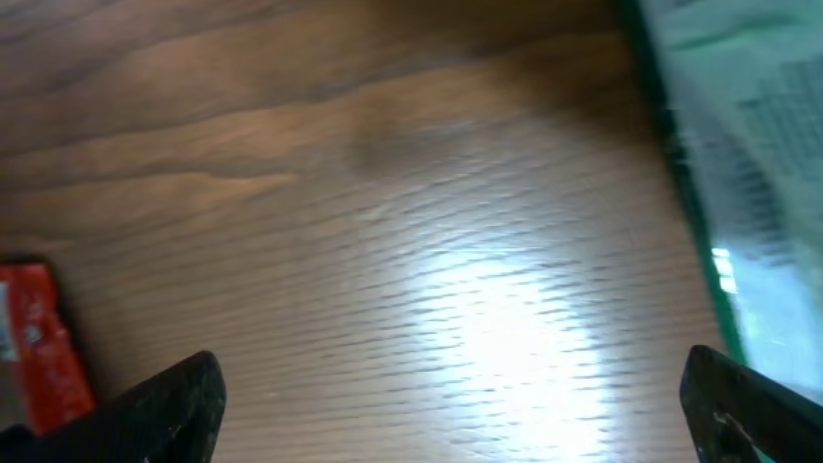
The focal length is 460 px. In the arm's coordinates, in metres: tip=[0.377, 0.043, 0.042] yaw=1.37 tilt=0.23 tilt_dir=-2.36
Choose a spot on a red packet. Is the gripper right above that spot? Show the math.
Red packet: pixel (38, 355)
Where the gripper would land: (476, 285)
Offset right in the picture ≈ -0.176 m
Offset up in the picture ≈ -0.044 m
Picture right, in the arm's axes = (cos(yaw), sin(yaw)) = (cos(1.37), sin(1.37)) = (0.199, 0.980)
Picture up, in the arm's axes = (-sin(yaw), cos(yaw)) = (-0.980, 0.199)
Move = offset right · picture right + offset up · picture up = -0.176 · (0.199, 0.980) + (-0.044) · (-0.980, 0.199) = (0.008, -0.181) m
New position = tip + move = (0.377, 0.043) + (0.008, -0.181) = (0.385, -0.138) m
Distance to move = √(0.008² + (-0.181)²) = 0.181 m
Lined up (within 0.02 m)? 0.181 ≥ 0.02, so no
